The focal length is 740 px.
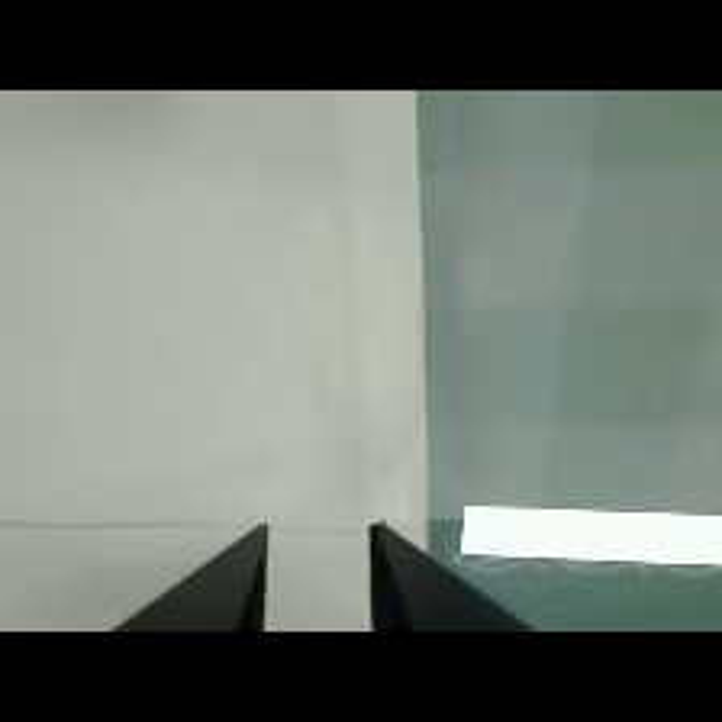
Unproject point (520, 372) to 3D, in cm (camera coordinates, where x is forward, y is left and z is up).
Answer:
(23.5, -6.6, 0.9)

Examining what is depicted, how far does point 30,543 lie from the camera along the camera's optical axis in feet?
0.943

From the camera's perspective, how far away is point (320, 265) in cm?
22.0

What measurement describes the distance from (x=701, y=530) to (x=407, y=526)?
10.3 cm

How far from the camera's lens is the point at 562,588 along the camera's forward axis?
278 mm

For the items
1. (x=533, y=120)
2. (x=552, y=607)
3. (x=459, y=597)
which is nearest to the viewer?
(x=459, y=597)

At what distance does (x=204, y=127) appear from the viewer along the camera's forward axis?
206 millimetres

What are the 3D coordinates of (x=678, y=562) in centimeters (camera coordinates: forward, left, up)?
(26.9, -13.2, -5.8)

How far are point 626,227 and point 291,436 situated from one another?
12.2cm

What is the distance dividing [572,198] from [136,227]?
0.413 feet

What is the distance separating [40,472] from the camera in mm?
269

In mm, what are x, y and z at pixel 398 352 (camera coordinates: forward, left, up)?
(234, -27, 15)

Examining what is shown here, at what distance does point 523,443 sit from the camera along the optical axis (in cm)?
24.8

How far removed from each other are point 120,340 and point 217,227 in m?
0.051

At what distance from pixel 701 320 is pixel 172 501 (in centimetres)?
18.6

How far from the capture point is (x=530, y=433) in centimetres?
24.6

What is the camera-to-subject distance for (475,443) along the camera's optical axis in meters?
0.249

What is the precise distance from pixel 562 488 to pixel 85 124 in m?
0.192

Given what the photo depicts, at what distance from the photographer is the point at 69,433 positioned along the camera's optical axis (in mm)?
259

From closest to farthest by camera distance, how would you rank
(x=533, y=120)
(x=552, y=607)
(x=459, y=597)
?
(x=459, y=597) → (x=533, y=120) → (x=552, y=607)

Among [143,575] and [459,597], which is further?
[143,575]

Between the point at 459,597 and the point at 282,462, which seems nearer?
the point at 459,597
